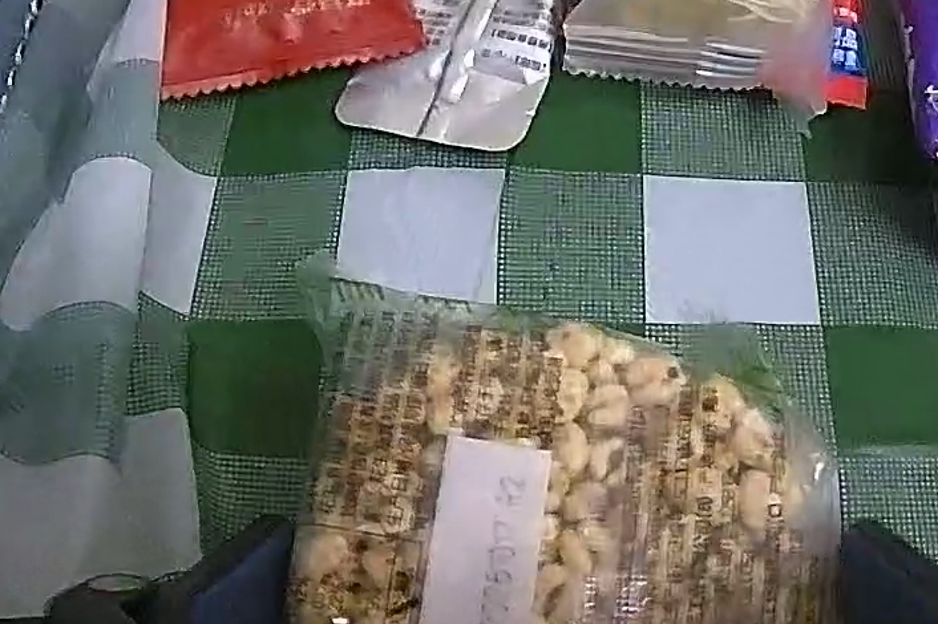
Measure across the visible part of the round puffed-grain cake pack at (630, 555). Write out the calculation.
Real size ≈ 7.3 cm
Opposite edges: (300, 534), (835, 569)
Apparent size = √((835 - 300)² + (569 - 534)²) = 536 px
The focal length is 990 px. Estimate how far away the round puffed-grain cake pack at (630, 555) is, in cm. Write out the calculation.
Depth = focal length · real size / apparent size = 990 · 7.3 / 536 = 13.5 cm
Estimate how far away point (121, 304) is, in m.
0.152
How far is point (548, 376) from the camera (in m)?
0.138
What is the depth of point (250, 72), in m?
0.192
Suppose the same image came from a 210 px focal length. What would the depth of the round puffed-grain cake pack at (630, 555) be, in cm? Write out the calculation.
Depth = focal length · real size / apparent size = 210 · 7.3 / 536 = 2.9 cm
